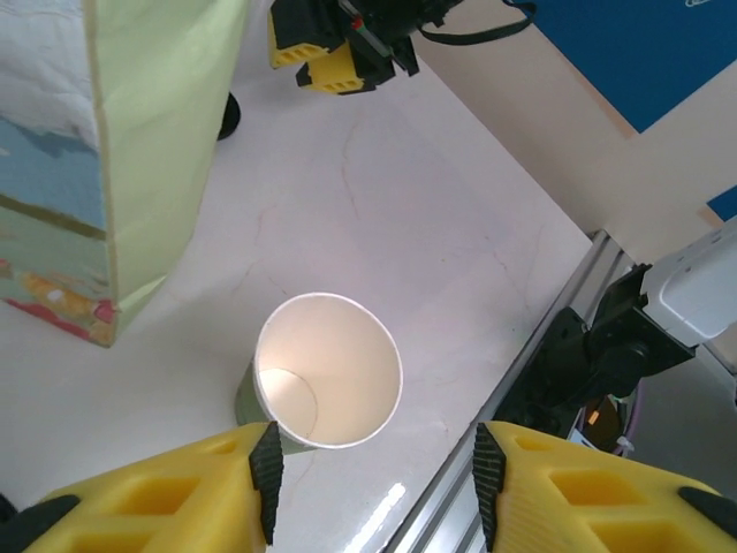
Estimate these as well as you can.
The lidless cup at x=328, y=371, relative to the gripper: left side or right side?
left
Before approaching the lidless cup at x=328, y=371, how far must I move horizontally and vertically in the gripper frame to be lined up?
left by 0.032 m, then down by 0.129 m
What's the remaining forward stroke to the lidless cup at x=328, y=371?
0.191 m
